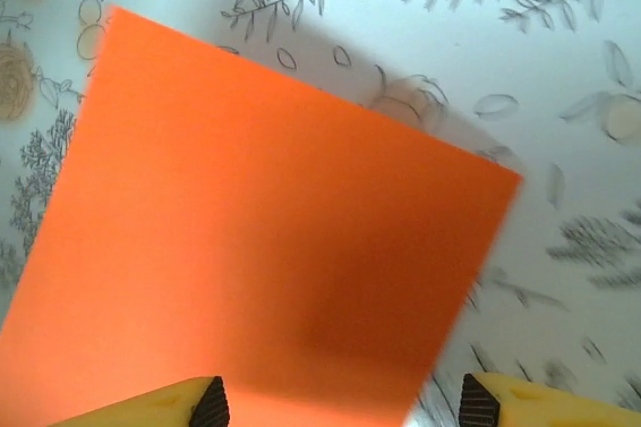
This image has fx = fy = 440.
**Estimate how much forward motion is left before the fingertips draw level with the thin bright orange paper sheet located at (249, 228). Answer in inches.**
1.0

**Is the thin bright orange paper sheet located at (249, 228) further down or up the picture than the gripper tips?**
up

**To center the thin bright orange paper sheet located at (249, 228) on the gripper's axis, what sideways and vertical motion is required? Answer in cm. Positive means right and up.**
(-2.2, 2.8)

